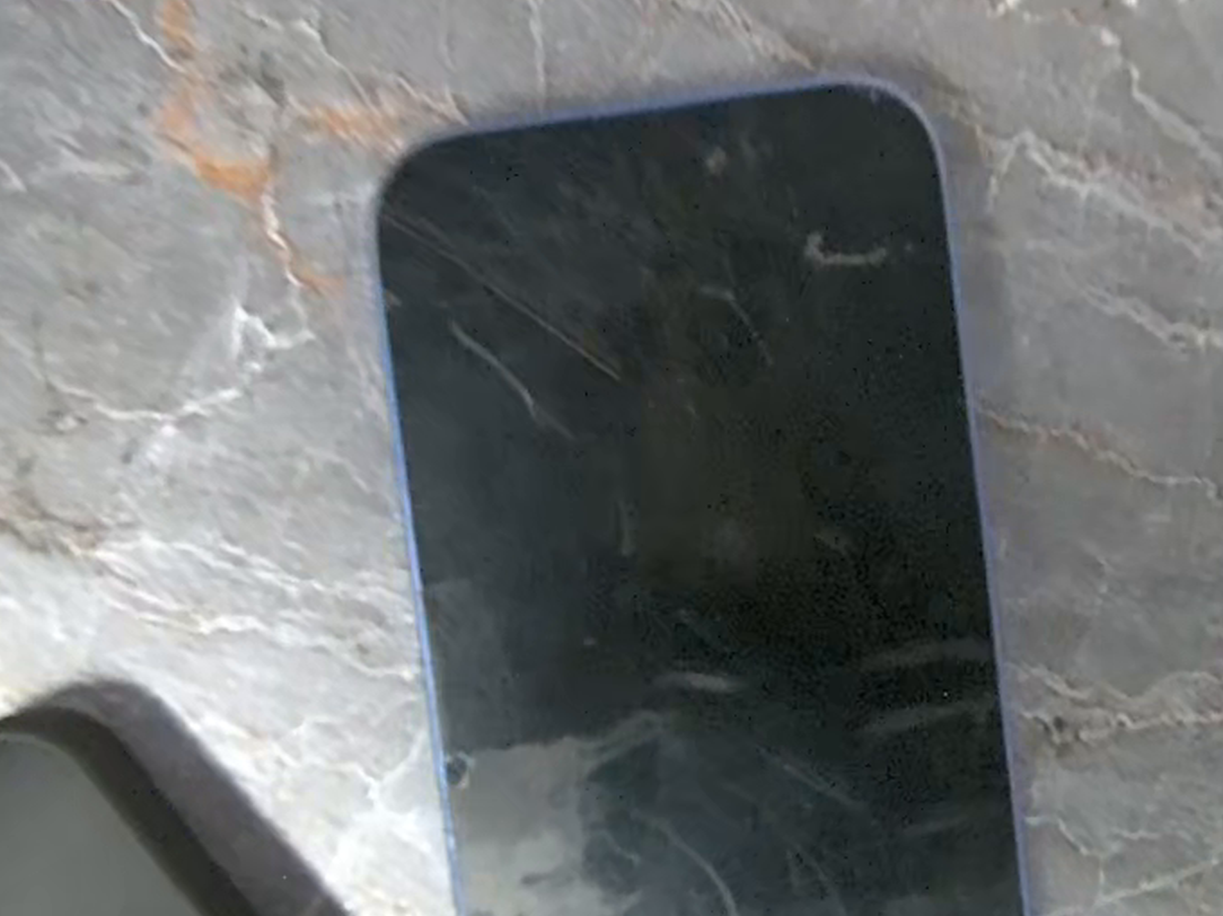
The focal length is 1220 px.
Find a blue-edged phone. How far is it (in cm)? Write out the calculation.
Position in the image: (710, 695)
Opposite edges: (436, 753), (998, 691)
Span in pixels = sqrt((998 - 436)^2 + (753 - 691)^2) = 565 px
Real span ≈ 7.1 cm
Distance from the camera = focal length * real span / span in pixels = 1220 * 7.1 / 565 = 15.3 cm
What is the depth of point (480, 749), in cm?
15.2
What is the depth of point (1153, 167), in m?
0.161
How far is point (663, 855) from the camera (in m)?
0.155
